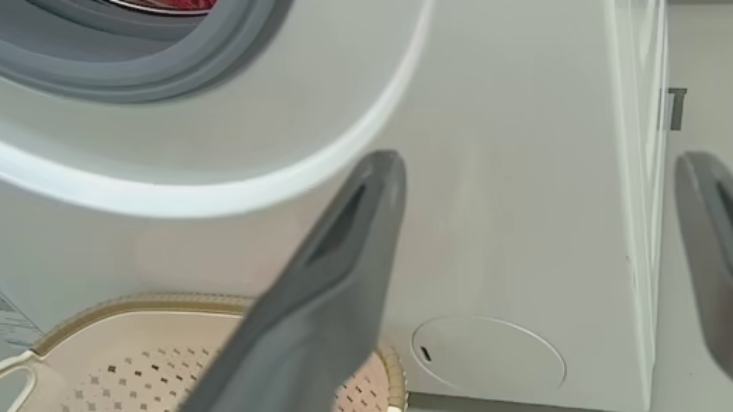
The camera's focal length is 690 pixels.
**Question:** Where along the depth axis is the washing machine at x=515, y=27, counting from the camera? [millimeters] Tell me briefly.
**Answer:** Roughly 251 mm.

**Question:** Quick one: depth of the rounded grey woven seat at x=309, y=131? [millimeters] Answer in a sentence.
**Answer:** I can't find the rounded grey woven seat in this picture.

